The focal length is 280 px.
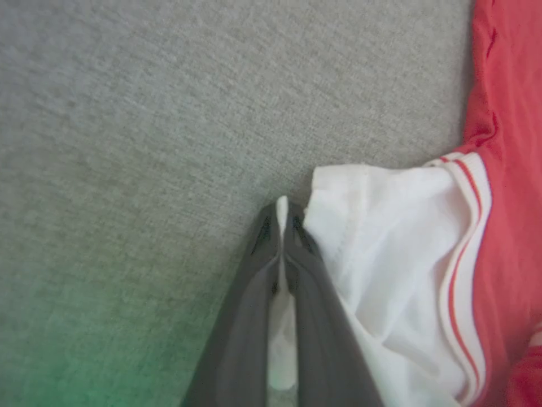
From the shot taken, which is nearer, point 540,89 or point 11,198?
point 11,198

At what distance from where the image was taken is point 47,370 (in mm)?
72

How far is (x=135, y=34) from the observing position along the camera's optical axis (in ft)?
0.25

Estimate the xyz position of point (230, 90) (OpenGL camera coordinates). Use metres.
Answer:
(-0.013, 0.035, -0.084)

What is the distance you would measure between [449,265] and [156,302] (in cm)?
10.8

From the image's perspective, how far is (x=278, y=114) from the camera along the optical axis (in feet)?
0.29

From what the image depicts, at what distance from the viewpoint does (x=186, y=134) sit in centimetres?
8.0

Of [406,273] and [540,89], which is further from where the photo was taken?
[540,89]

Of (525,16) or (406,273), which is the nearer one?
(406,273)

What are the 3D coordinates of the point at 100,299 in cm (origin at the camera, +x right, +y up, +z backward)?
(-4.6, -2.6, -7.5)

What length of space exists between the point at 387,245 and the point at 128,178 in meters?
0.09

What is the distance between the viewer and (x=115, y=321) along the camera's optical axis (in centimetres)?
7.7

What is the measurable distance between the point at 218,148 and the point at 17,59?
0.06 m

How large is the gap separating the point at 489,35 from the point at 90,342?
0.631 ft

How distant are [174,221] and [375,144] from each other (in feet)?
0.25

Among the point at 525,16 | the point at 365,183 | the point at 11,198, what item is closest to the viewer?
the point at 11,198

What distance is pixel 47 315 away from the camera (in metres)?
0.07

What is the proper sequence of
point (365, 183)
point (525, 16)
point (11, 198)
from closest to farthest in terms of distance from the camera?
1. point (11, 198)
2. point (365, 183)
3. point (525, 16)

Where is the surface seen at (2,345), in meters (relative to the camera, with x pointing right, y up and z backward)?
(-0.069, -0.037, -0.069)

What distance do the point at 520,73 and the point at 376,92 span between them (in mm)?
90

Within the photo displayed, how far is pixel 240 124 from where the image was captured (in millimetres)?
85

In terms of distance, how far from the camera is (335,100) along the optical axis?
96 mm

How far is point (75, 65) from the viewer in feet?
0.23
